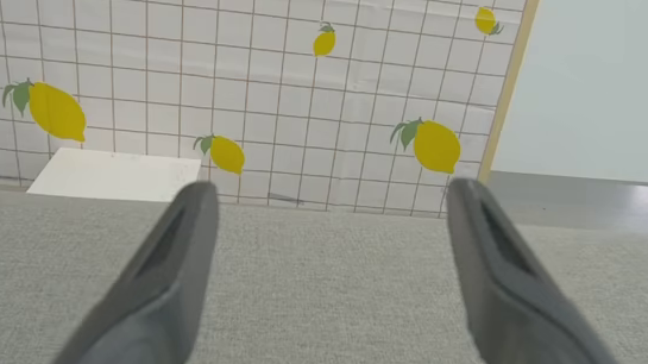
Between pixel [280, 204] and pixel [445, 315], the more distant from the lens is pixel [280, 204].
Between pixel [549, 151] and pixel [398, 181], the more distant from the lens is pixel [549, 151].
Between pixel [541, 139] and pixel [621, 281], the more distant from the lens is pixel [541, 139].
The picture puts pixel [601, 48] at a depth of 1.05 metres.
Measured point to point, pixel [280, 204] and pixel [549, 151] are 0.56 metres apart.
The direct distance between pixel [541, 139] and pixel [621, 281] works out to 0.79 metres.
